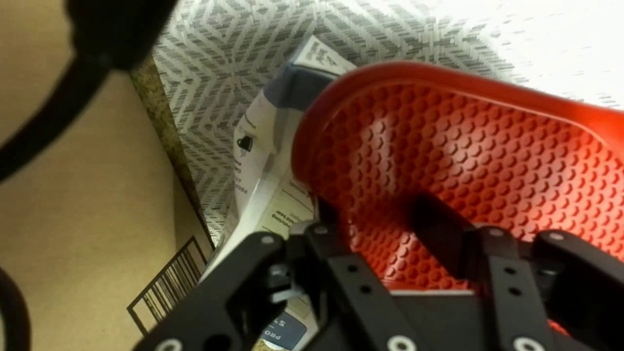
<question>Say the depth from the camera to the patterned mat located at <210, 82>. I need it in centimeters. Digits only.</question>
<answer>24.5</answer>
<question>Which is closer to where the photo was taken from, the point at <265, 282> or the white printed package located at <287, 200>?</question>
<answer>point at <265, 282></answer>
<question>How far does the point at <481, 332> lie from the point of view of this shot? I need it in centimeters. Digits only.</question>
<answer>8.3</answer>
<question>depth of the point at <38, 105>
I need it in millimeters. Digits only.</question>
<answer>189</answer>
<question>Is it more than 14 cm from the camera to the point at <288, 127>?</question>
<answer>Yes.</answer>
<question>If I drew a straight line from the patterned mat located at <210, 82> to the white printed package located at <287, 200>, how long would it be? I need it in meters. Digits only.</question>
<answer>0.101</answer>
